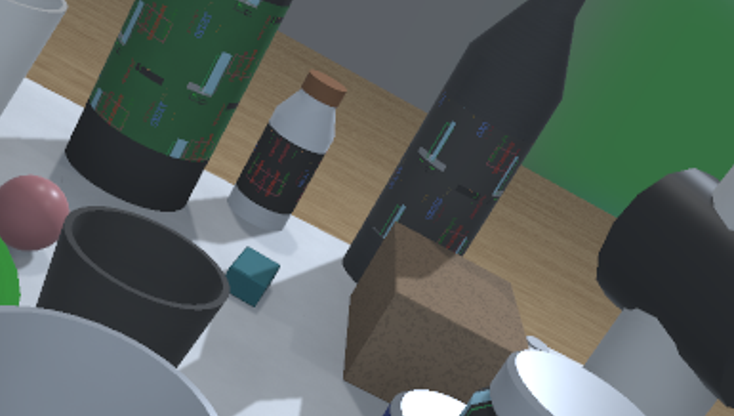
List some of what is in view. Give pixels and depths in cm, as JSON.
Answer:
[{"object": "block", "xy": [250, 275], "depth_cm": 63.1}]

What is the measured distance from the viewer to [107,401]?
331mm

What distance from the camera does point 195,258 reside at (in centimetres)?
43.4

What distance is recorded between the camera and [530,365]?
0.34m

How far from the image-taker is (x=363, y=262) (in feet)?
2.48

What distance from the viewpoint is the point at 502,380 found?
1.088ft
